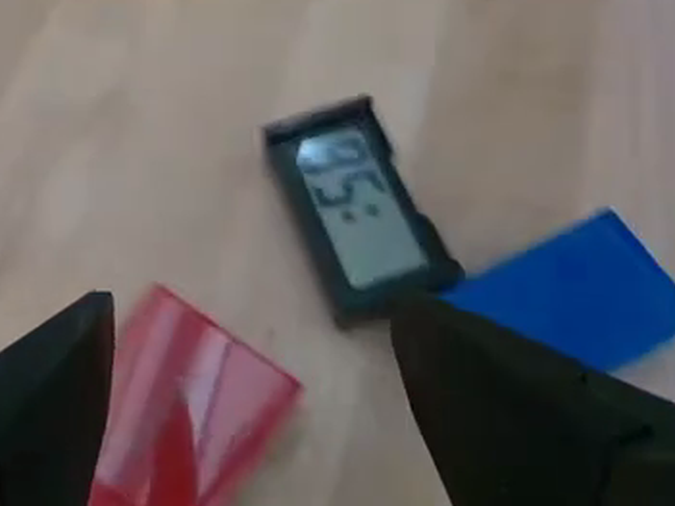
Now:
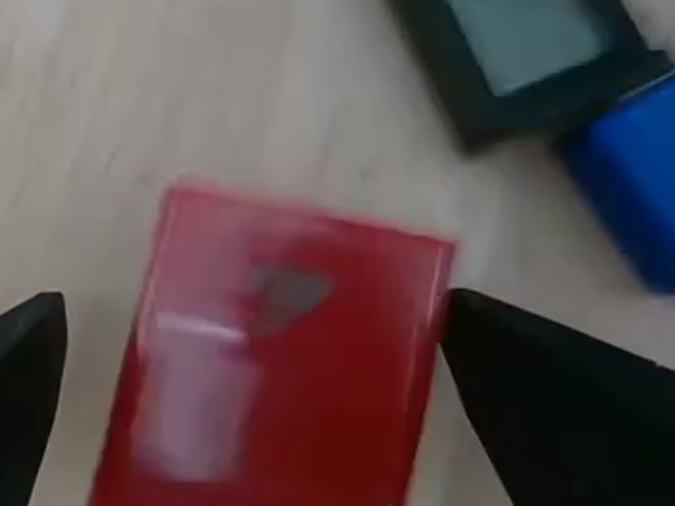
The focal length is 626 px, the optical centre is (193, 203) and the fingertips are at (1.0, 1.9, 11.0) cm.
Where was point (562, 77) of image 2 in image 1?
[395, 278]
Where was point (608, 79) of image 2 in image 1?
[424, 281]
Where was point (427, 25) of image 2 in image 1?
[313, 238]
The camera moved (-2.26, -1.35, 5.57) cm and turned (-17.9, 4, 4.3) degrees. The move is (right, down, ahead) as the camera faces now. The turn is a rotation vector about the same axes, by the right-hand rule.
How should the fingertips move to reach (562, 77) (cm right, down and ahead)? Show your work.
Same point in image 1: (395, 278)
Lens distortion: small
Without the rotation = (395, 278) rotated by (17.9, -4, -4.3) degrees = (348, 67)
Disparity in x = 348 − 562 = -214 px
Pixels from centre = 348 − 193 = 155 px
Depth = (focal length × move right − pixels from centre × move ahead) / disparity = (626 × (-2.26) − 155 × 5.57) / (-214) = (-1414.76 − 863.35) / (-214) = -2278.11 / (-214) = 10.6 cm
Right of the camera = (x − centre x) × depth / focal length = (562 − 193) × 10.6 / 626 = 6.2 cm
Down from the camera = (y − centre y) × depth / focal length = (77 − 203) × 10.6 / 626 = -2.1 cm
Offset = (right, down, depth) − fingertips = (6.2, -2.1, 10.6) − (1.0, 1.9, 11.0) = (5.2, -4.0, -0.4) cm
Between the fingers? no
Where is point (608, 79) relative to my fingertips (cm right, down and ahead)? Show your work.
Same point in image 1: (424, 281)
Lens distortion: small
Without the rotation = (424, 281) rotated by (17.9, -4, -4.3) degrees = (376, 68)
Disparity in x = 376 − 608 = -232 px
Pixels from centre = 376 − 193 = 183 px
Depth = (focal length × move right − pixels from centre × move ahead) / disparity = (626 × (-2.26) − 183 × 5.57) / (-232) = (-1414.76 − 1019.31) / (-232) = -2434.07 / (-232) = 10.5 cm
Right of the camera = (x − centre x) × depth / focal length = (608 − 193) × 10.5 / 626 = 7.0 cm
Down from the camera = (y − centre y) × depth / focal length = (79 − 203) × 10.5 / 626 = -2.1 cm
Offset = (right, down, depth) − fingertips = (7.0, -2.1, 10.5) − (1.0, 1.9, 11.0) = (6.0, -4.0, -0.5) cm
Between the fingers? no
